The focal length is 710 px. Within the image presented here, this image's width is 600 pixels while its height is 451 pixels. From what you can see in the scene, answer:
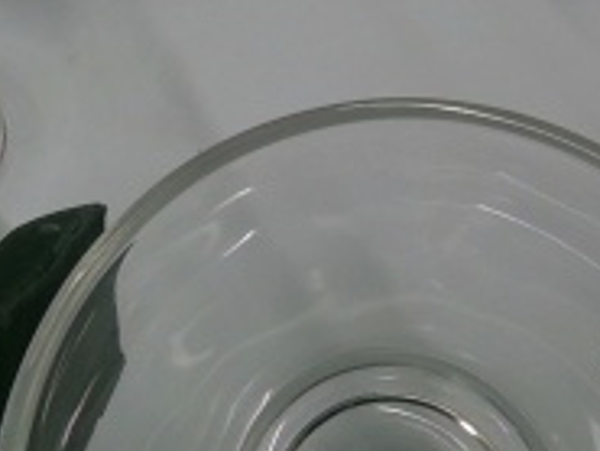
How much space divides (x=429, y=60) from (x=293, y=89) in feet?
0.135

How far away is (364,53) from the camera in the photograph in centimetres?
20.9

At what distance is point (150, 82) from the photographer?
210mm

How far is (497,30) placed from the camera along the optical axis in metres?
0.209

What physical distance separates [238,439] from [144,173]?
9.2cm

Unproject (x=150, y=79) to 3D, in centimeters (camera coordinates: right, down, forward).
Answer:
(-4.4, -4.4, 21.0)

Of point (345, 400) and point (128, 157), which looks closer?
point (345, 400)

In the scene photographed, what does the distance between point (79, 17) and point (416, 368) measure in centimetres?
16.0

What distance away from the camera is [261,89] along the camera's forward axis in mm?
205

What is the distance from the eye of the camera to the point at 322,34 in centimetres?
21.4

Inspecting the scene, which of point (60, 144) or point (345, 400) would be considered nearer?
point (345, 400)

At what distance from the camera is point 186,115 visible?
20.3 cm

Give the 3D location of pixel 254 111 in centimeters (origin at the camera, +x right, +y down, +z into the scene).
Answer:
(-1.3, -3.3, 20.2)

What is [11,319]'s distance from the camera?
0.072 meters

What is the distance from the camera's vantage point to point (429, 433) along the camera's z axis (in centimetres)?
12.8

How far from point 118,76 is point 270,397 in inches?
4.81

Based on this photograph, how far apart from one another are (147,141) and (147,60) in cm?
3.0

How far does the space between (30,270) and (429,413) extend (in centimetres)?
8.0

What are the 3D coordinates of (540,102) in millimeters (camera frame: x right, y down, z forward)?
(68, -35, 196)

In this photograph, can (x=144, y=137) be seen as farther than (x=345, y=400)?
Yes

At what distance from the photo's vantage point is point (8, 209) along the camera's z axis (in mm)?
193
